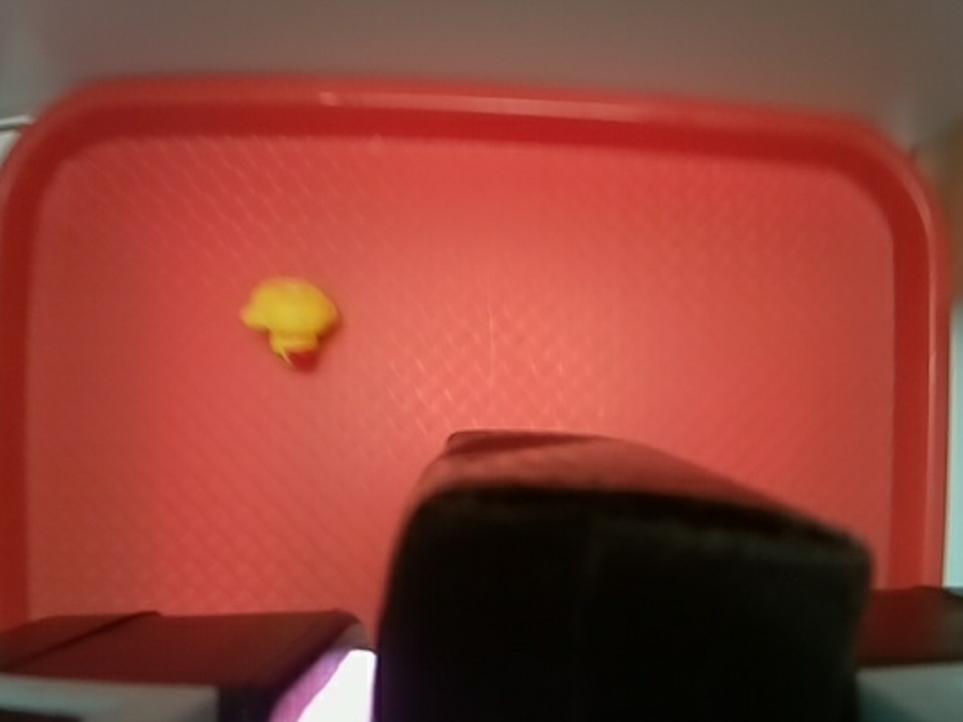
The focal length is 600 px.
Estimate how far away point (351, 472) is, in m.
0.245
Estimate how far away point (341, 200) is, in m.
0.245
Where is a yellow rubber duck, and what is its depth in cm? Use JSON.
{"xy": [285, 308], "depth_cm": 22.3}
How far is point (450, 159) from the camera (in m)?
0.249
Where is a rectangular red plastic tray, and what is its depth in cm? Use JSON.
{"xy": [710, 283], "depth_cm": 25.7}
